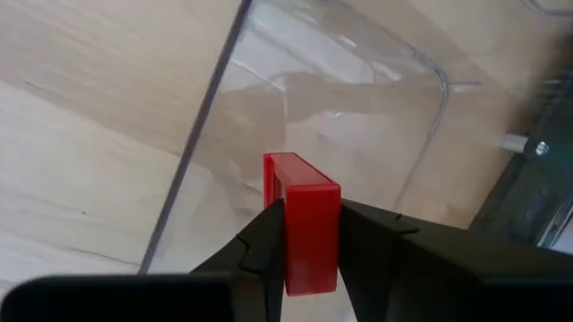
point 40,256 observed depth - 15.1 centimeters
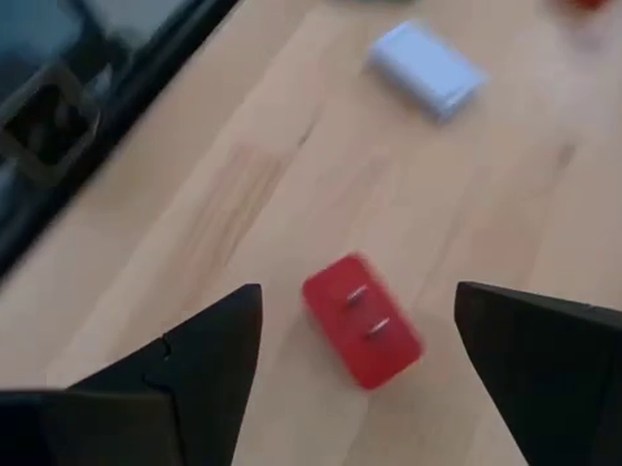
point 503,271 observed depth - 21.5 centimeters
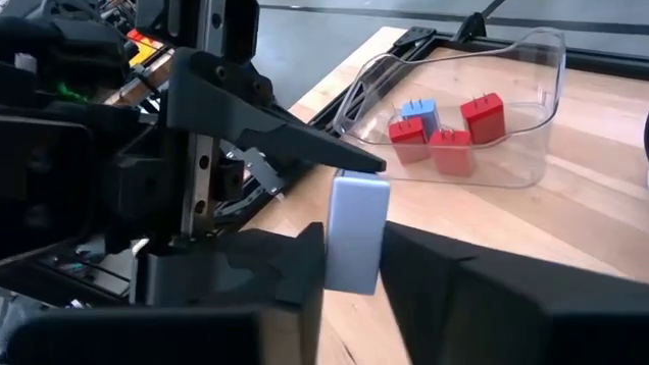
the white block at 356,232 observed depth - 9.7 centimeters
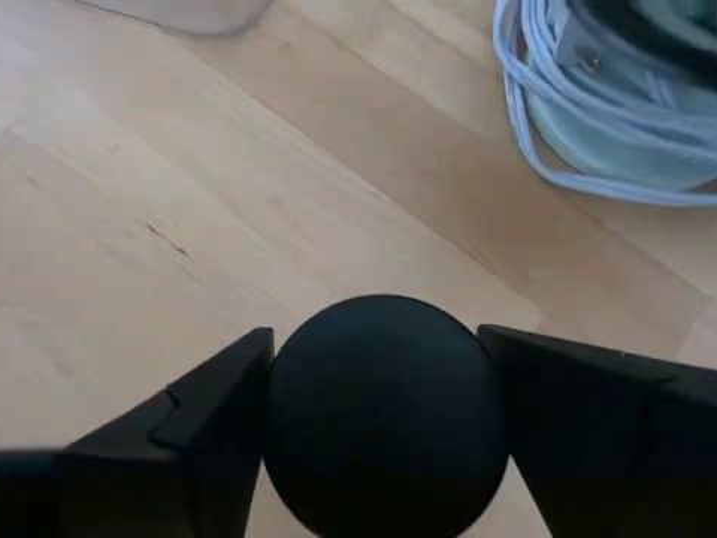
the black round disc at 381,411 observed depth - 8.4 centimeters
